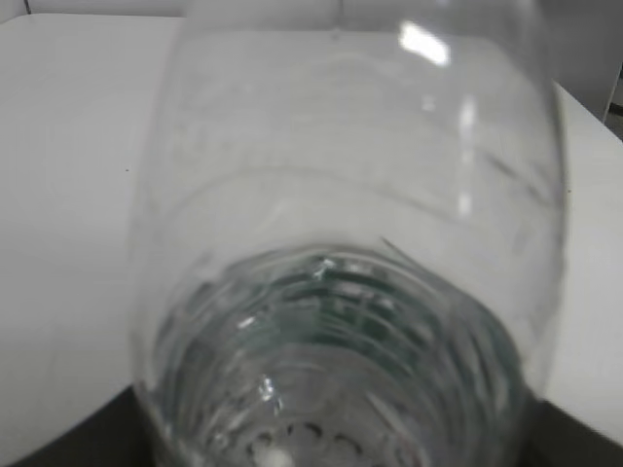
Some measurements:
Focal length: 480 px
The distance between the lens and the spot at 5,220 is twenty-six centimetres.
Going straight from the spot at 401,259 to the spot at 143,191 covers sixteen centimetres.
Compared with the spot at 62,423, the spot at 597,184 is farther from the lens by fourteen centimetres.
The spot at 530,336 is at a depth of twenty-one centimetres.
